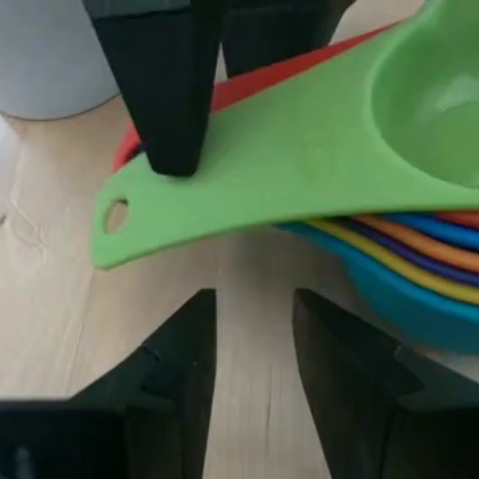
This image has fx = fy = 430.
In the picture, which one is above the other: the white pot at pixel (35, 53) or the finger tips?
In the picture, the white pot at pixel (35, 53) is above the finger tips.
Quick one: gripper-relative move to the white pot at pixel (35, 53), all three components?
To get to the white pot at pixel (35, 53): 83 mm to the left, 65 mm up and 84 mm forward.
